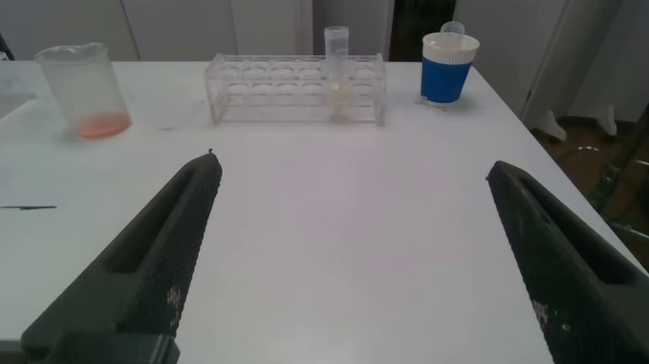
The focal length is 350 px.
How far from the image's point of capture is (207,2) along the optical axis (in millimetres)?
1287

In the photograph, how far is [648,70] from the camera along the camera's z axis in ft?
5.308

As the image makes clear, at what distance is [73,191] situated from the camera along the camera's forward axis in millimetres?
384

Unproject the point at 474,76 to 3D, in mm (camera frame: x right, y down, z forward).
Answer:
(265, -186, 620)

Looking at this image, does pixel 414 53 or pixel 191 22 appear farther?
pixel 414 53

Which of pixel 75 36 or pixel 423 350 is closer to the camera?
pixel 423 350

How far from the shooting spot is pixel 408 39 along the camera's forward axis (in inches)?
104.33

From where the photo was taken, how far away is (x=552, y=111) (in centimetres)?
172.5

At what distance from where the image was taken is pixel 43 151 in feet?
1.468

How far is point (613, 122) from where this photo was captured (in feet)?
5.646

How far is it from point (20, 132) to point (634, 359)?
0.642 meters

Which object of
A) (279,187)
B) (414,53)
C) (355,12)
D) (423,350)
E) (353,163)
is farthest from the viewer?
(414,53)

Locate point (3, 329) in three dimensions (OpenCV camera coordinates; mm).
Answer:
(-241, 112, 263)

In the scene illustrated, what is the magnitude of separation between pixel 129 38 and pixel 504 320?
1569 mm

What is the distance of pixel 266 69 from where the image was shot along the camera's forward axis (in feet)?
1.636

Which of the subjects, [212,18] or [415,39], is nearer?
[212,18]

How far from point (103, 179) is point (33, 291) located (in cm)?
14.8

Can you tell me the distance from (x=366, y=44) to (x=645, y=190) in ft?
3.860

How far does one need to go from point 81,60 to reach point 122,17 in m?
1.128

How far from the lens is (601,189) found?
1033 mm

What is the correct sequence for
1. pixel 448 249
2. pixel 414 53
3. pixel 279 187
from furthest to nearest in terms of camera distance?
1. pixel 414 53
2. pixel 279 187
3. pixel 448 249

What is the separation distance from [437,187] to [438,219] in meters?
0.049

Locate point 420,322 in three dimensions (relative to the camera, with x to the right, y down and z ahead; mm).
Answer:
(73, 106, 265)
